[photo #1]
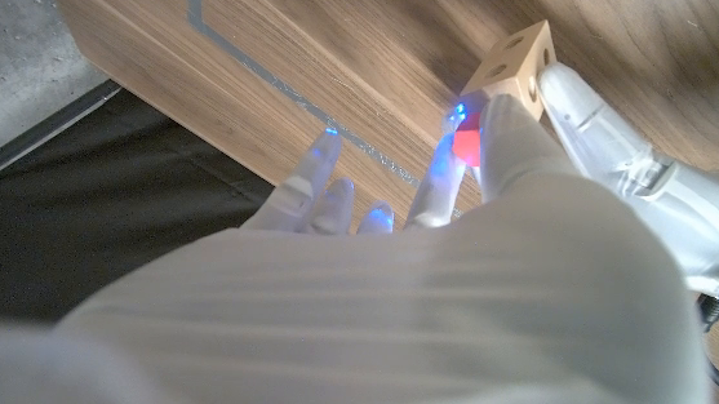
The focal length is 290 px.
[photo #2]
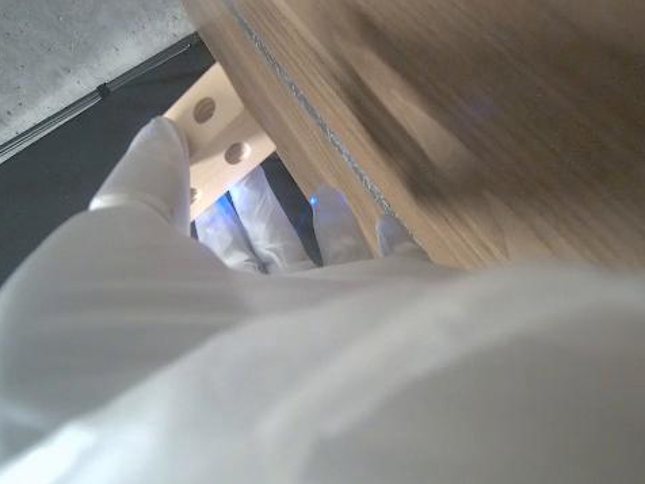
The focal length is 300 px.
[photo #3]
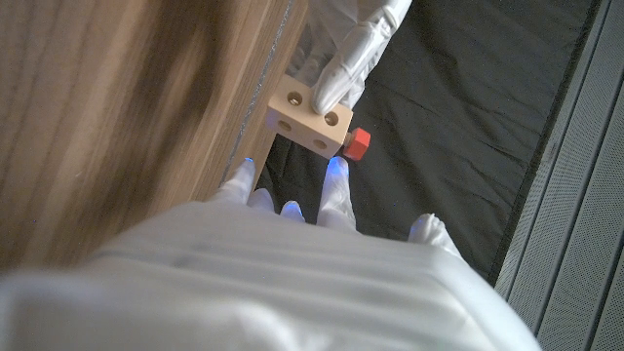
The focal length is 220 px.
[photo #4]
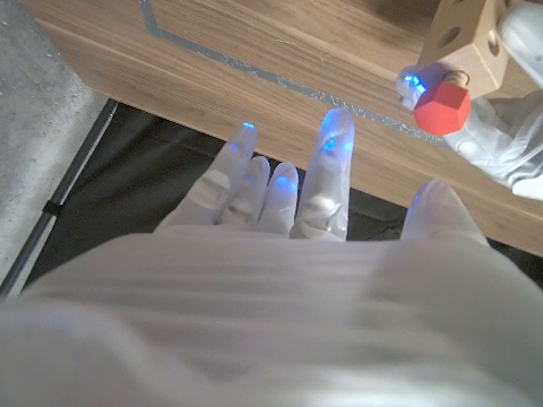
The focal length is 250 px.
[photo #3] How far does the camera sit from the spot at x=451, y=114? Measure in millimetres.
~699 millimeters

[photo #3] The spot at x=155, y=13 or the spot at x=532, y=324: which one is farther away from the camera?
The spot at x=532, y=324

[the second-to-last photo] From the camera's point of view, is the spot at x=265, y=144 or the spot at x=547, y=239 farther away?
The spot at x=547, y=239

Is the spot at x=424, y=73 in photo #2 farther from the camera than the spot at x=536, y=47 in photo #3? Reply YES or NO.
NO

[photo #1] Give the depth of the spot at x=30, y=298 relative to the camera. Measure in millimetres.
~437 millimeters

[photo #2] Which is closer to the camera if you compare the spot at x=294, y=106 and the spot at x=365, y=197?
The spot at x=365, y=197

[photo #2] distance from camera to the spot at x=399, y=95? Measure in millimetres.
~173 millimeters

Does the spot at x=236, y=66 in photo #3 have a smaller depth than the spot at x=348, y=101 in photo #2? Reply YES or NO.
NO

